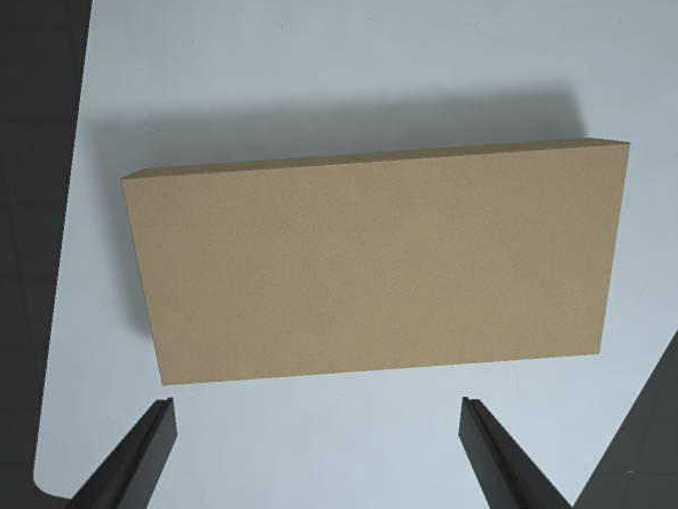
(1) From the box seen at (377, 258), how far is pixel (475, 428)? Report lengths in inches.
Solution: 5.1
(2) I'd like the distance from the camera to the box seen at (377, 258). Report lengths in inches.
Solution: 9.5
(3) depth from camera for pixel (475, 428)
Report lengths in inches.
Solution: 4.8
(4) Depth reading at pixel (285, 308)? Report lengths in inches.
Solution: 9.8
(5) I want to know how far pixel (242, 360) is from pixel (436, 280). Report lengths in inches.
Solution: 4.7
(6) Depth reading at pixel (91, 251)? Report lengths in inches.
Solution: 10.5
